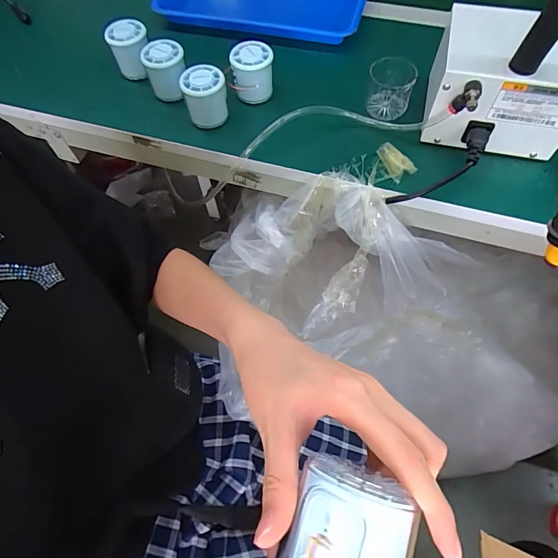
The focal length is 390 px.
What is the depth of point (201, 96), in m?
0.496
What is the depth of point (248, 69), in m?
0.520
